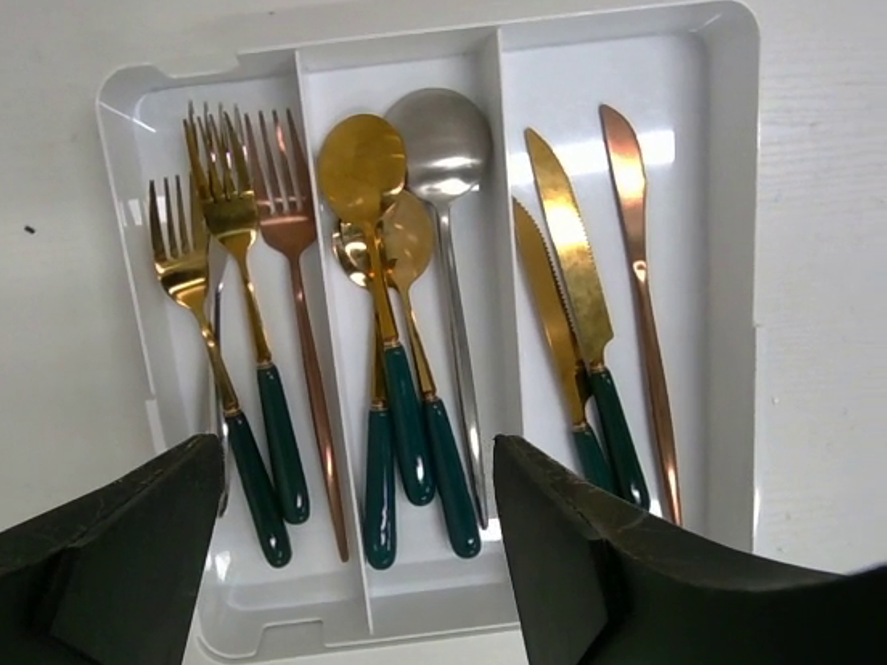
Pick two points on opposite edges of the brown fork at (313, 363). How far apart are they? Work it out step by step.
Actual span ~ 20.5 cm
Endpoints: (271, 128), (348, 550)
Span in the image = sqrt((348 - 271)**2 + (550 - 128)**2) = 429 px
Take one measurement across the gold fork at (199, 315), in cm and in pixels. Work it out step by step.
Actual span ~ 16.5 cm
Endpoints: (164, 180), (252, 520)
Span in the image = sqrt((252 - 164)**2 + (520 - 180)**2) = 351 px
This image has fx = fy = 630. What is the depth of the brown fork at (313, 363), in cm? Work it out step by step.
Depth = focal length * actual span / span in the image = 630 * 20.5 / 429 = 30.1 cm
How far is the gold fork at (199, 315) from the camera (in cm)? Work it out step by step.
Depth = focal length * actual span / span in the image = 630 * 16.5 / 351 = 29.6 cm
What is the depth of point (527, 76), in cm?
27.7
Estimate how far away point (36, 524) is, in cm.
9.2
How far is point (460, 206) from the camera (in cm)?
28.6
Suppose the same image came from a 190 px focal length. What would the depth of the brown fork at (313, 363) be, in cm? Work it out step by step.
Depth = focal length * actual span / span in the image = 190 * 20.5 / 429 = 9.1 cm
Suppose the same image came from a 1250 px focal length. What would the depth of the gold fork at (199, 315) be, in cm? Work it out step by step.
Depth = focal length * actual span / span in the image = 1250 * 16.5 / 351 = 58.8 cm
